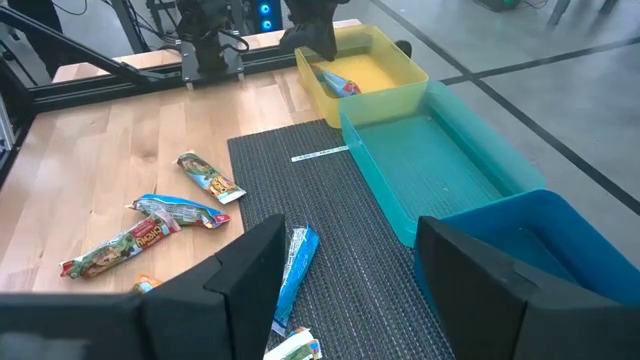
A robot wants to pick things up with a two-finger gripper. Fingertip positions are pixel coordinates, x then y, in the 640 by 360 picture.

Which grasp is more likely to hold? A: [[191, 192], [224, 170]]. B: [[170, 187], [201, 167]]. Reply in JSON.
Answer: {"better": "A", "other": "finger_hits_object"}

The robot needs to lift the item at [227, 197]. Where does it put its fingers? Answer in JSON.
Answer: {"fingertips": [[194, 192], [223, 171]]}

